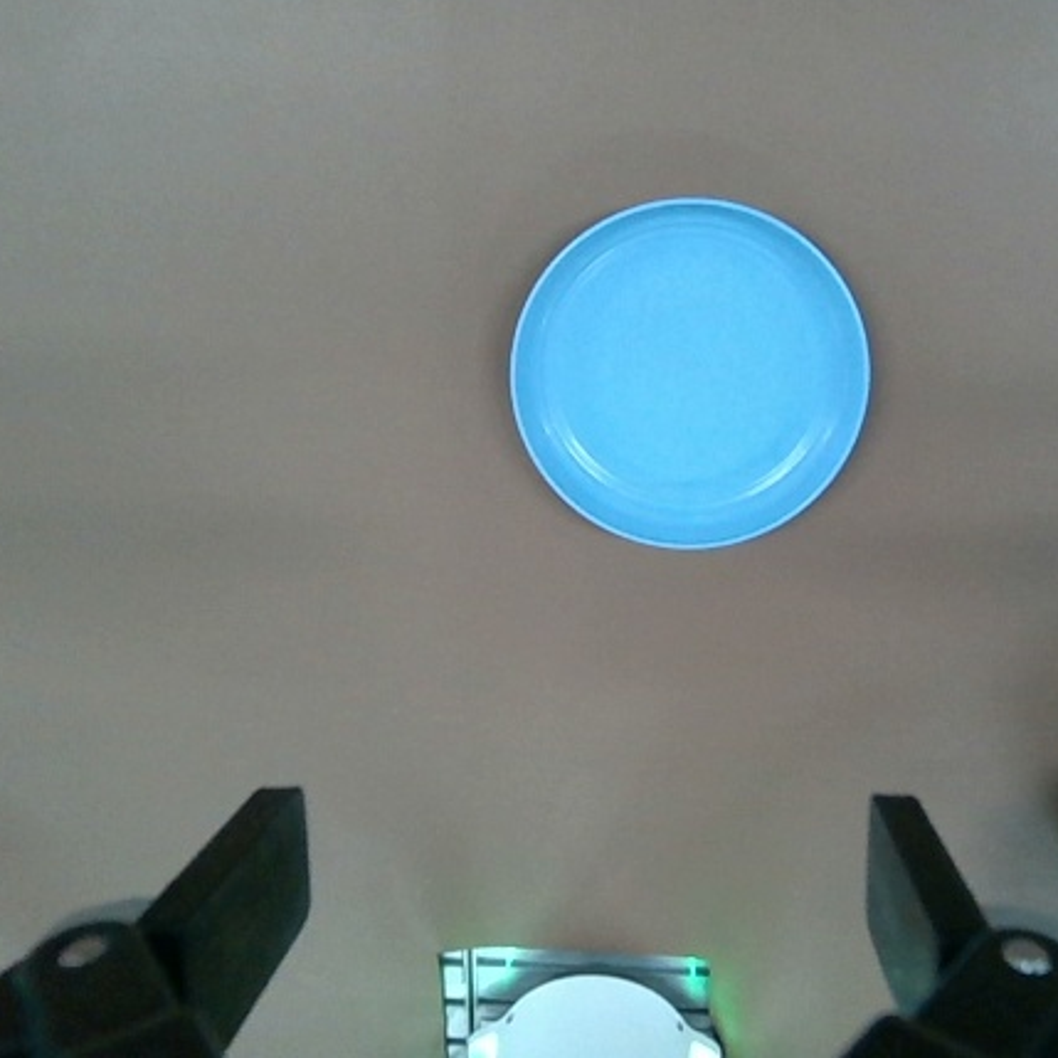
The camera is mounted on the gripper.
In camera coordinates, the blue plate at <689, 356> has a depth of 54.2 cm.
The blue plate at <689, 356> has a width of 20.0 cm.
